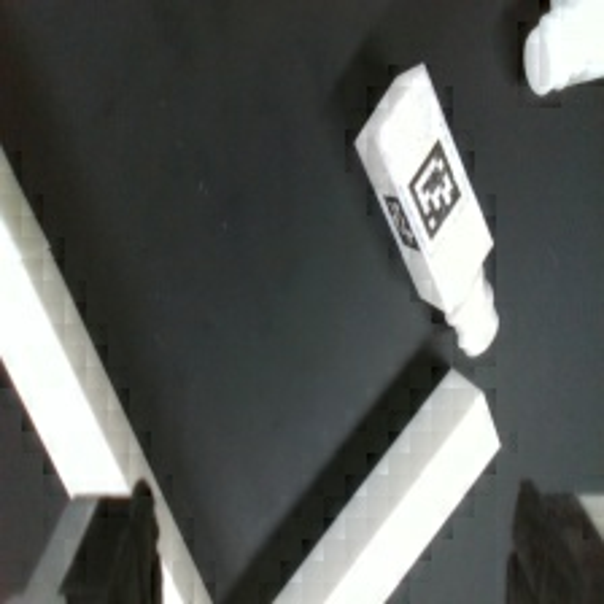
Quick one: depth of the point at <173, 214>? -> 8.2 inches
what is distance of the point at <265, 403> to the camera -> 8.9 inches
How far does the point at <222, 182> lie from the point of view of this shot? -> 8.3 inches
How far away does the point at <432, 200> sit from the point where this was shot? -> 8.0 inches
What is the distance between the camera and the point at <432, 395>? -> 9.4 inches
